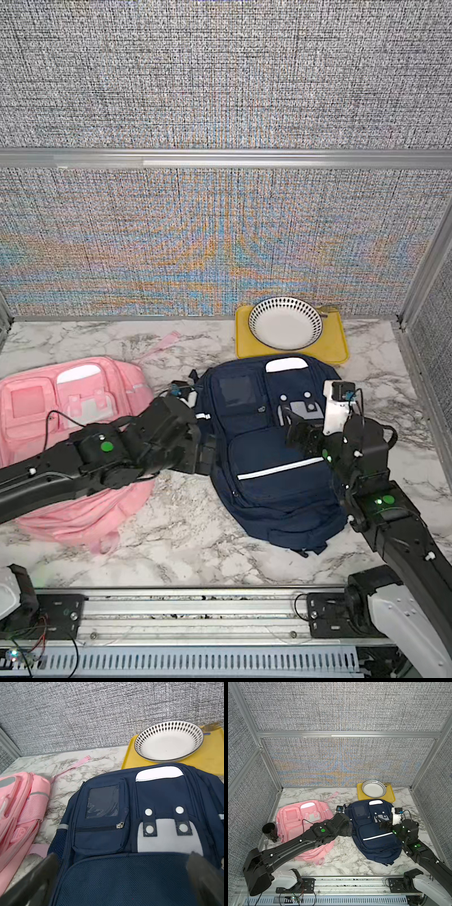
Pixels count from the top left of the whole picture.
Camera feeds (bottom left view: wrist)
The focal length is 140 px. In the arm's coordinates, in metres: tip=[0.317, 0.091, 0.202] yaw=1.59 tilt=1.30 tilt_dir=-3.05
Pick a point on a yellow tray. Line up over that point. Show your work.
Yellow tray: pixel (215, 758)
Going straight down, the gripper lands at: (152, 904)
Gap right in the image ≈ 0.210 m
Gap up in the image ≈ 0.289 m
Image right, in the arm's axes = (cos(yaw), sin(yaw)) = (cos(1.59), sin(1.59)) = (-0.019, 1.000)
Image up, in the arm's axes = (-sin(yaw), cos(yaw)) = (-1.000, -0.019)
Move = gap right × image right + gap up × image up = 0.210 × (-0.019, 1.000) + 0.289 × (-1.000, -0.019) = (-0.293, 0.205) m
New position = tip + move = (0.317, 0.091) + (-0.293, 0.205) = (0.024, 0.296) m
Length of the move = √((-0.293)² + 0.205²) = 0.358 m
Lined up to begin with (within 0.02 m)? 0.358 ≥ 0.02, so no
